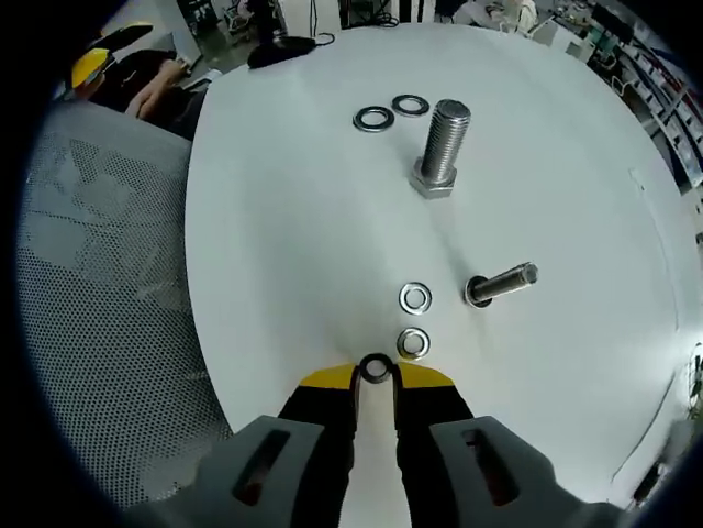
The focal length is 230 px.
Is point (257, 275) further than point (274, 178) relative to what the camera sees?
No

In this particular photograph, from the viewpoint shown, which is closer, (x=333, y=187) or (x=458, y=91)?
(x=333, y=187)

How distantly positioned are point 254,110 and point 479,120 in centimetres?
23.2

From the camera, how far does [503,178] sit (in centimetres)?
14.8

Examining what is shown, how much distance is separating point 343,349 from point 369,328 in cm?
1.9

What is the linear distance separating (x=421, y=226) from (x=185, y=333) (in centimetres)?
19.7

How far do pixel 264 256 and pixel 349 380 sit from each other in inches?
3.79

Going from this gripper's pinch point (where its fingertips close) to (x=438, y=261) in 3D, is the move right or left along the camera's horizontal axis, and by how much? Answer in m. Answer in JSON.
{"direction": "right", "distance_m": 0.033}

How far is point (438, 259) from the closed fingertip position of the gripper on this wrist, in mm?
67

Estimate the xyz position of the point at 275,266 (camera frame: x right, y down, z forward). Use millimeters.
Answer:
(-57, 2, 140)

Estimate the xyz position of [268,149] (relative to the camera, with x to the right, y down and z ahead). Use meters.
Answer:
(-0.083, -0.098, 0.170)

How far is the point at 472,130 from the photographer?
0.536 feet

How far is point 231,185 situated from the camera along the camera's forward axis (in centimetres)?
16.3

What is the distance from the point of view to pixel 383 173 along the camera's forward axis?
153 mm

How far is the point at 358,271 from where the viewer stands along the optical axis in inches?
5.33

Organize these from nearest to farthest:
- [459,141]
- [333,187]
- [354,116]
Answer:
[459,141], [333,187], [354,116]

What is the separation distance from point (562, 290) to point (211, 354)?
0.252m

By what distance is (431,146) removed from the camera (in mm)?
113

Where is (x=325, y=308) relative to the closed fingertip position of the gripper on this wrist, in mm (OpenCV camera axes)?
(-34, -29, 3)

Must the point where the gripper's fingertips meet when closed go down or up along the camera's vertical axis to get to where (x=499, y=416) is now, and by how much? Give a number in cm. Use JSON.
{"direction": "down", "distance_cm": 4.0}

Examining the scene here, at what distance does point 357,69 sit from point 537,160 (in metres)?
0.218

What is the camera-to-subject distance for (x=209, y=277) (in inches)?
5.56

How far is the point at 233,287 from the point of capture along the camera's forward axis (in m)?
0.138

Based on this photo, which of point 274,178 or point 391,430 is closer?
point 391,430

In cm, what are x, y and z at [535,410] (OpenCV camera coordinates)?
(11.5, 10.0, 10.0)

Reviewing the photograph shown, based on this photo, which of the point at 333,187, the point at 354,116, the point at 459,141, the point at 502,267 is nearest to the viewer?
the point at 459,141

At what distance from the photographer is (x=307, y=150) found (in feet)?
0.542
